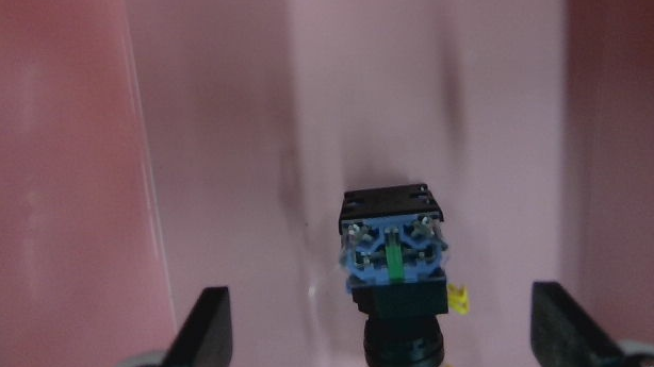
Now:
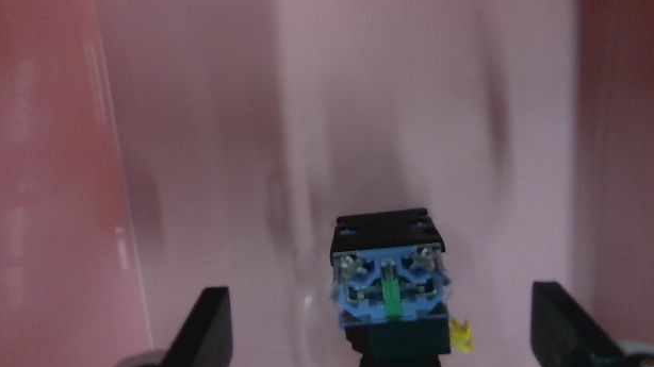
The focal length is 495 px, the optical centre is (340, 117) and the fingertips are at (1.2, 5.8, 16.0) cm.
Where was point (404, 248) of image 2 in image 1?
[406, 216]
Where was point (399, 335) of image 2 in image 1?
[401, 297]
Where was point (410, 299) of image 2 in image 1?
[411, 263]
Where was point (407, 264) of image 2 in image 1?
[409, 231]
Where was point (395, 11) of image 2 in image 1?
[399, 3]
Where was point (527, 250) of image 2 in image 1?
[520, 222]
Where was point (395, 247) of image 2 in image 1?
[398, 215]
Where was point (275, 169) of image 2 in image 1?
[287, 149]
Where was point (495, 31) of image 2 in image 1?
[491, 22]
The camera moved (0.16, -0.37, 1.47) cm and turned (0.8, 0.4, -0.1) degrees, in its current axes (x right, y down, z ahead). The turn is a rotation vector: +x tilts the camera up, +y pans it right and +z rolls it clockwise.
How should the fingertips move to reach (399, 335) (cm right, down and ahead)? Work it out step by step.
Match in image 1: (401, 297)
Lens distortion: small
With the camera's turn undone = (401, 297) rotated by (-0.8, -0.4, 0.1) degrees = (397, 305)
Parallax in y = 305 − 335 = -30 px
Pixels from centre = 305 − 117 = 188 px
Depth = (focal length × move down − pixels from centre × move ahead) / parallax = (495 × (-0.37) − 188 × 1.47) / (-30) = (-183.15 − 276.36) / (-30) = -459.51 / (-30) = 15.3 cm
Right of the camera = (x − centre x) × depth / focal length = (399 − 340) × 15.3 / 495 = 1.8 cm
Down from the camera = (y − centre y) × depth / focal length = (335 − 117) × 15.3 / 495 = 6.7 cm
Offset = (right, down, depth) − fingertips = (1.8, 6.7, 15.3) − (1.2, 5.8, 16.0) = (0.6, 0.9, -0.7) cm
Would closing now pinch that exact spot? yes
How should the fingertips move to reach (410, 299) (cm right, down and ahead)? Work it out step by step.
Match in image 1: (411, 263)
Lens distortion: small
With the camera's turn undone = (411, 263) rotated by (-0.8, -0.4, 0.1) degrees = (408, 271)
Parallax in y = 271 − 299 = -28 px
Pixels from centre = 271 − 117 = 154 px
Depth = (focal length × move down − pixels from centre × move ahead) / parallax = (495 × (-0.37) − 154 × 1.47) / (-28) = (-183.15 − 226.38) / (-28) = -409.53 / (-28) = 14.6 cm
Right of the camera = (x − centre x) × depth / focal length = (410 − 340) × 14.6 / 495 = 2.1 cm
Down from the camera = (y − centre y) × depth / focal length = (299 − 117) × 14.6 / 495 = 5.4 cm
Offset = (right, down, depth) − fingertips = (2.1, 5.4, 14.6) − (1.2, 5.8, 16.0) = (0.9, -0.4, -1.4) cm
Would closing now pinch that exact spot? yes
